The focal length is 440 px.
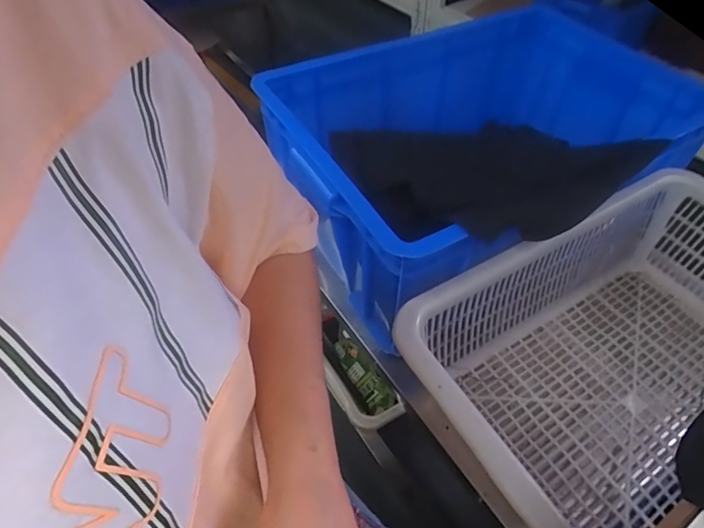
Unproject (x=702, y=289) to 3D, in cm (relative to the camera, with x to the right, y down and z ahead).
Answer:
(48.4, 3.5, 59.3)

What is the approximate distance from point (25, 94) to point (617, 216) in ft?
2.034

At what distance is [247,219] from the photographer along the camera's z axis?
262mm

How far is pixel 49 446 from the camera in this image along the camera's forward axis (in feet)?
0.438

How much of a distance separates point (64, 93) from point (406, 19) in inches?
92.33

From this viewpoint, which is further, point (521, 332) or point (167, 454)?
point (521, 332)

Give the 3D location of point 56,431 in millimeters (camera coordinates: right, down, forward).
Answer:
(-88, 50, 135)

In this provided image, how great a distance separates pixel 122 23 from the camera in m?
0.167

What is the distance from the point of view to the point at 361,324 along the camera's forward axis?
574 millimetres

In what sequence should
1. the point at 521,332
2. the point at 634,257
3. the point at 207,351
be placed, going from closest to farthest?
the point at 207,351, the point at 521,332, the point at 634,257

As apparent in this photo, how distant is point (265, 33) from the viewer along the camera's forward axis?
56.46 inches

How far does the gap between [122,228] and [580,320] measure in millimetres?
571

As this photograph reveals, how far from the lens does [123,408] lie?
0.521ft

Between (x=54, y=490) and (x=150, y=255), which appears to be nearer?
(x=54, y=490)

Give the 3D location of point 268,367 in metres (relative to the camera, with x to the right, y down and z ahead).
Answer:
(-0.049, 0.061, 0.260)

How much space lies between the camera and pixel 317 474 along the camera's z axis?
0.219 meters

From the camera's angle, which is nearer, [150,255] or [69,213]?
[69,213]

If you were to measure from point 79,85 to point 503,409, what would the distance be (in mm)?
483

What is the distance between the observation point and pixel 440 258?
0.411 m

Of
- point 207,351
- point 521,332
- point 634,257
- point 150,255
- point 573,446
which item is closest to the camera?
point 150,255

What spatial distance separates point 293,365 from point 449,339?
0.847 feet

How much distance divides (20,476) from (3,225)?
0.072 meters

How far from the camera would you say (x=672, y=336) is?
56.5 centimetres
